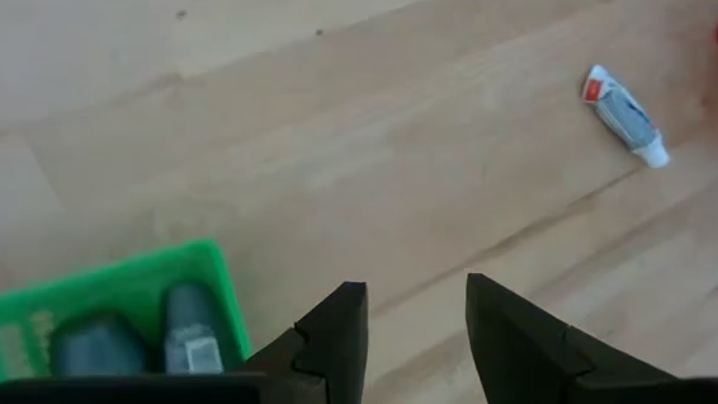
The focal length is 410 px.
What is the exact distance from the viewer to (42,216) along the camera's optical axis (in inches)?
9.60

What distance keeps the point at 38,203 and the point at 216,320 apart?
12.3 centimetres

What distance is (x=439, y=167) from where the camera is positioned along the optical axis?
0.30 metres

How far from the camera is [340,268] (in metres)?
0.28

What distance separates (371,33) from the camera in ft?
0.95

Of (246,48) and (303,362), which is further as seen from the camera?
(246,48)

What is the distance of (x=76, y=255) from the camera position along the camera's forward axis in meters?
0.25

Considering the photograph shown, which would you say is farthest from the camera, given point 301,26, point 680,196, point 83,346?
point 680,196

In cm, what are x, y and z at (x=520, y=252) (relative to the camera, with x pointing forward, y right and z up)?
(32.0, 12.9, -4.0)

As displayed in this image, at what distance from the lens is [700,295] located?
36.8cm

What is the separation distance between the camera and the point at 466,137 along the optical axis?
30.8 cm

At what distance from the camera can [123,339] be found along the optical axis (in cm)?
22.2

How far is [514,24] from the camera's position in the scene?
0.32 metres

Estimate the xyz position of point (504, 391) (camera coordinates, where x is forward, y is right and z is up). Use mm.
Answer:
(78, 29, -37)

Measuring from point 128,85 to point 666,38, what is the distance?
43.2cm

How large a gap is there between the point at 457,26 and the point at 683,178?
0.26m

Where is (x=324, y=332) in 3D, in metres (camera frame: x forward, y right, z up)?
(0.072, -0.006, -0.023)

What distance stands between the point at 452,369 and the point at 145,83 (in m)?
0.29

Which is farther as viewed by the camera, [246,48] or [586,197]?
[586,197]

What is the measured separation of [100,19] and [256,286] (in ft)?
0.61

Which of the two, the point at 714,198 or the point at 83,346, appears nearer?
the point at 83,346

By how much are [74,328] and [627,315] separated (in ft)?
1.33

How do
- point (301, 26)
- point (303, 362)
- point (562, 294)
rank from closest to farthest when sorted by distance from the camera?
point (303, 362), point (301, 26), point (562, 294)
